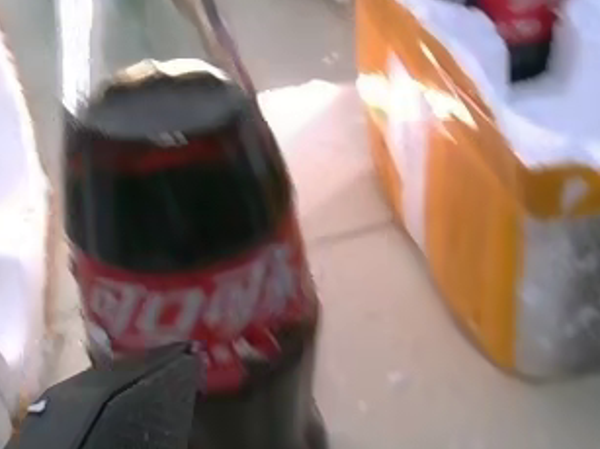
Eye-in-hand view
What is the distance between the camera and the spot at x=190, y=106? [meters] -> Around 0.166 meters
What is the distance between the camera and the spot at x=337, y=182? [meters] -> Around 0.371 meters
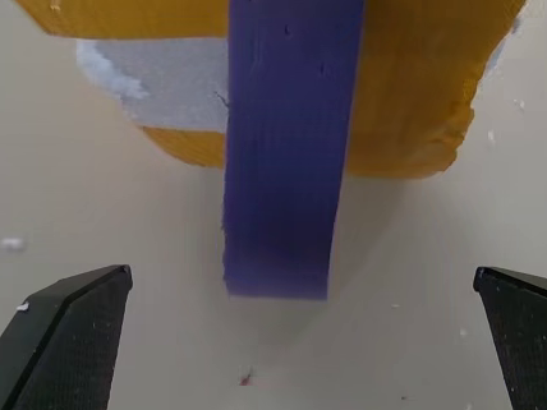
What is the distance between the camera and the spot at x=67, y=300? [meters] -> Around 0.074 meters
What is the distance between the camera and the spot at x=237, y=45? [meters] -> Around 0.093 meters
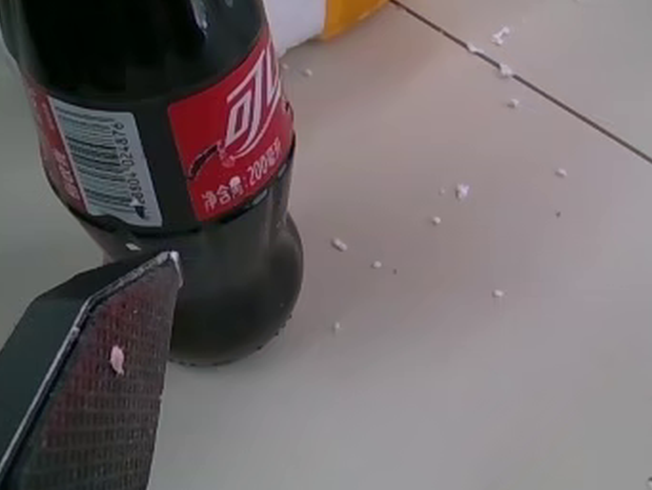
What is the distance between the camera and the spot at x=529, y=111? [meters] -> Around 0.298 meters
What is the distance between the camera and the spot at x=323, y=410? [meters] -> Around 0.224 meters
